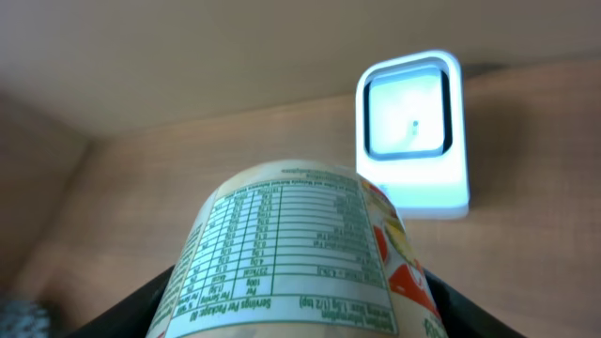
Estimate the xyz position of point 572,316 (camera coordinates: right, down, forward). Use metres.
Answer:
(0.191, 0.104, 0.211)

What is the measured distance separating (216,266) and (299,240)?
19 mm

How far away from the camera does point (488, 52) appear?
0.979ft

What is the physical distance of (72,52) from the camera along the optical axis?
18.02 inches

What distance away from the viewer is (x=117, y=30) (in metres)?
0.389

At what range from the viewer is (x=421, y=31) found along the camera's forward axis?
0.293 metres

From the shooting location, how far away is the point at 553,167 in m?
0.253

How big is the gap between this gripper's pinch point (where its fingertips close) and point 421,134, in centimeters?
19.8

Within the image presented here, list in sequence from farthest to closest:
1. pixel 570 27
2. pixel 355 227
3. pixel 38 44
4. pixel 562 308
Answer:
pixel 38 44 → pixel 570 27 → pixel 562 308 → pixel 355 227

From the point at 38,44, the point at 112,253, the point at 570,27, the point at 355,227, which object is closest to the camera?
the point at 355,227

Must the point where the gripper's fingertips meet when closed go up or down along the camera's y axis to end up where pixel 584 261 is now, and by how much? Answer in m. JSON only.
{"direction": "down", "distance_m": 0.033}

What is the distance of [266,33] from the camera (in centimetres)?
34.0

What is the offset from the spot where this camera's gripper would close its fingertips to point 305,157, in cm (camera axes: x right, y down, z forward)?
(1.1, -4.9, 30.2)

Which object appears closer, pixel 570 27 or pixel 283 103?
pixel 570 27

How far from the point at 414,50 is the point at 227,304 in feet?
1.082

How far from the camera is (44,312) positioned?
1.753ft

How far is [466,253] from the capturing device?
25.9cm

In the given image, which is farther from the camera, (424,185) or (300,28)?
(300,28)

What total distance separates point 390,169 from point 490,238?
10.2 centimetres

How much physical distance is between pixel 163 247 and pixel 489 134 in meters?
0.454

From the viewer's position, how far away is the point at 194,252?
2.96 inches

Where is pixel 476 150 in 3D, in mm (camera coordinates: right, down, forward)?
(172, -17, 291)

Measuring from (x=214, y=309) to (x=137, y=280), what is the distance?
488mm

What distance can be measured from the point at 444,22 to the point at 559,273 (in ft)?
0.748

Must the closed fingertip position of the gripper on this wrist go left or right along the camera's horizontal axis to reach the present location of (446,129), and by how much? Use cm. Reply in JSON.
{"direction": "right", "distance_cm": 11.9}

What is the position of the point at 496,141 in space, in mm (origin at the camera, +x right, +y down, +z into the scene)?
(188, -25, 286)

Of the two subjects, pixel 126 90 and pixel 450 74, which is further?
pixel 126 90
